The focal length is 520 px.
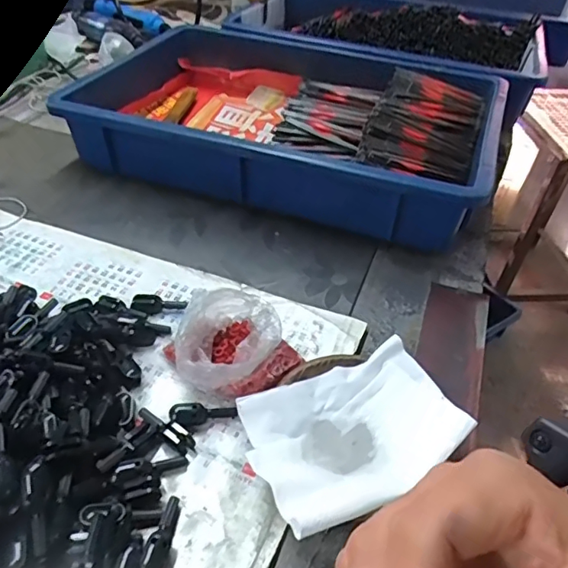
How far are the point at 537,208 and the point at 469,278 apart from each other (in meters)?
0.823

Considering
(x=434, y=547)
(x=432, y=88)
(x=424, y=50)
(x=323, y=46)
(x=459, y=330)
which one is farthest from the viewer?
(x=424, y=50)

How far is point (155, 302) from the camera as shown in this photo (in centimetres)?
40.7

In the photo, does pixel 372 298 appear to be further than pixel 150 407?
Yes

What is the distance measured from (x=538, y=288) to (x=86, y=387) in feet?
4.193

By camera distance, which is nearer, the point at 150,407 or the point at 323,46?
the point at 150,407

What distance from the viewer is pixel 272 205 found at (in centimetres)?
50.1

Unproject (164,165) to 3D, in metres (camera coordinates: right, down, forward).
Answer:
(-0.120, -0.119, 0.519)

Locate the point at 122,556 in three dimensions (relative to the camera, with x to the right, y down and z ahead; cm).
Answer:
(-8.3, 14.0, 26.4)

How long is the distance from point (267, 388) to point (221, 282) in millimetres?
121

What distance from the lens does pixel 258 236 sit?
491 mm

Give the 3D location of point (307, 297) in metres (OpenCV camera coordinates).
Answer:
(0.019, 0.011, 0.427)

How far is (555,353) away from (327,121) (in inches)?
37.48

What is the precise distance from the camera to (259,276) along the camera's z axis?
44.4 cm

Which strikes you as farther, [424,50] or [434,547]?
[424,50]

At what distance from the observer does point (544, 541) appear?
0.168 meters

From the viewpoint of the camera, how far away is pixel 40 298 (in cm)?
42.0

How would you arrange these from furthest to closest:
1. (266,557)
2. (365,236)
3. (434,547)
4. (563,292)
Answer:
1. (563,292)
2. (365,236)
3. (266,557)
4. (434,547)

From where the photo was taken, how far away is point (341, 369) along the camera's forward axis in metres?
0.348

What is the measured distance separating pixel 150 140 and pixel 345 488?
1.200 feet

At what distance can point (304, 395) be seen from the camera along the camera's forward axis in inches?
13.39

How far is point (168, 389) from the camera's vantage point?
0.355 metres

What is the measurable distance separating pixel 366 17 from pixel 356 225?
0.550 meters
